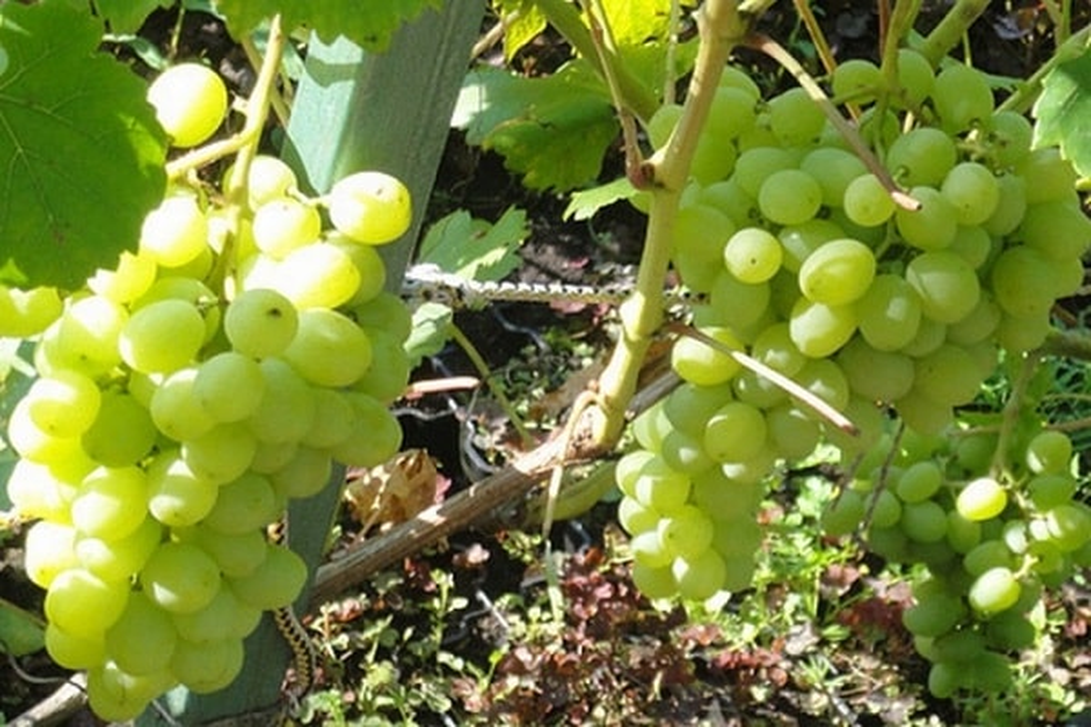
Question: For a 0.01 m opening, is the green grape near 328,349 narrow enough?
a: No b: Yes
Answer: a

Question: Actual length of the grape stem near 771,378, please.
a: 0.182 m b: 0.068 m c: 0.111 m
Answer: b

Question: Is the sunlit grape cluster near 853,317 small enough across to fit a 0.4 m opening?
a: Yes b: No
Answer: a

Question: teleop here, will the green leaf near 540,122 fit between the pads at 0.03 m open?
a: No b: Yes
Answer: a

